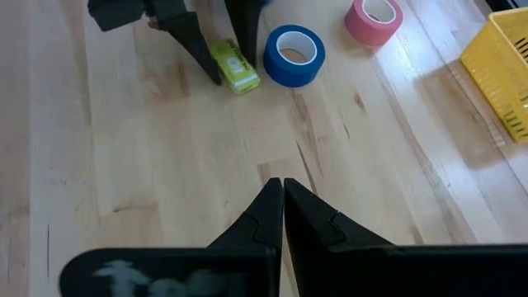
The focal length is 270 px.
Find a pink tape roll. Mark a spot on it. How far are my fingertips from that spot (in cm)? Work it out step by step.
Where the fingertips would meet: pixel (288, 193), depth ≈ 10.9 cm
Pink tape roll: pixel (374, 16), depth ≈ 32.3 cm
Forward = object depth - fingertip depth = 32.3 - 10.9 = 21.4 cm
Right of the fingertips ≈ 12.5 cm
Down from the fingertips ≈ -17.7 cm
Distance = √(forward² + right² + down²) = √(21.4² + 12.5² + (-17.7)²) = 30.5 cm
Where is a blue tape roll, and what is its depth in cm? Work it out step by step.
Pixel: (294, 74)
Opposite edges: (284, 85), (303, 28)
Span in the image = √((303 - 284)² + (85 - 28)²) = 60 px
True span ≈ 6.3 cm
Distance = focal length · true span / span in the image = 270 · 6.3 / 60 = 28.4 cm
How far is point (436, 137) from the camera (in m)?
0.289
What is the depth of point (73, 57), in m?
0.249
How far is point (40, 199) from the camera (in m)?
0.202
